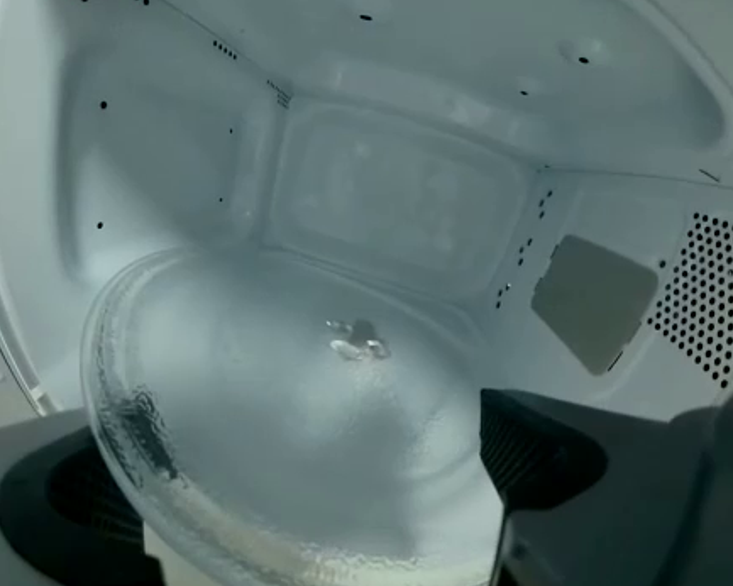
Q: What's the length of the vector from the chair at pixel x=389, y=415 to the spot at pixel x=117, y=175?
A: I can't tell, because I don't see any chair.
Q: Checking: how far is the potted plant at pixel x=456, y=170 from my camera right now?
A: I can't tell, because I don't see any potted plant.
Q: If I drew a straight line from the spot at pixel x=268, y=275 to the spot at pixel x=398, y=65, how long would it be?
A: 20.8 centimetres
Q: Answer this for the image: the spot at pixel x=119, y=310 closer to the camera than the spot at pixel x=540, y=199? Reply YES or NO.
A: YES
Q: What's the as-the-crow-flies distance from the microwave at pixel x=420, y=55 to the spot at pixel x=427, y=459?
A: 25.0 centimetres
